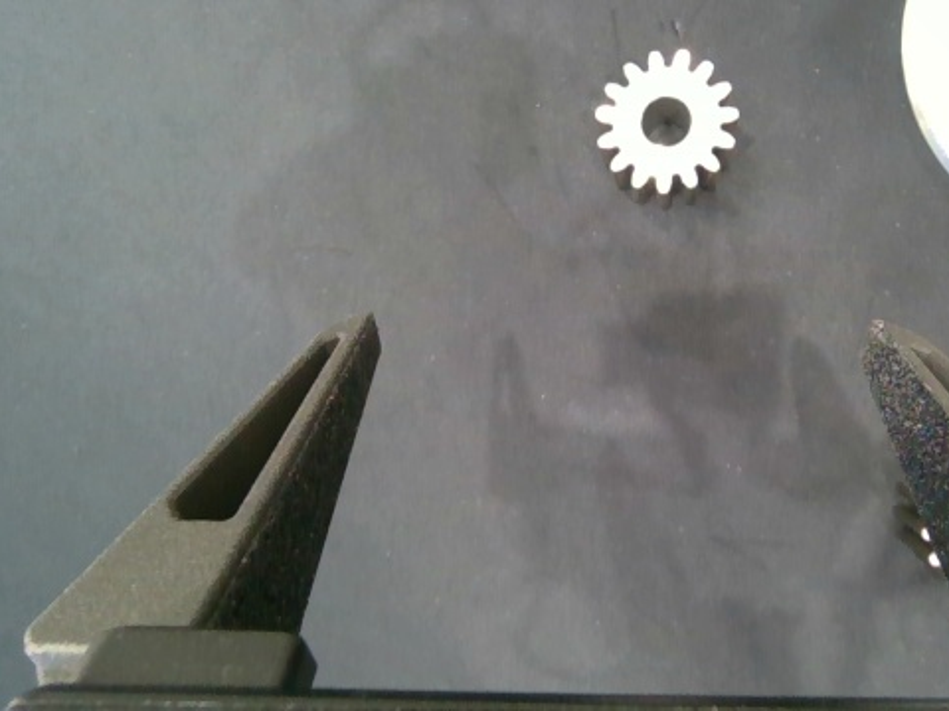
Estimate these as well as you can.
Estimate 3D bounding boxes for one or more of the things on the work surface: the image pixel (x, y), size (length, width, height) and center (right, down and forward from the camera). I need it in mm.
- small metal part: [667, 131], [41, 41, 22], [60, -71, 197] mm

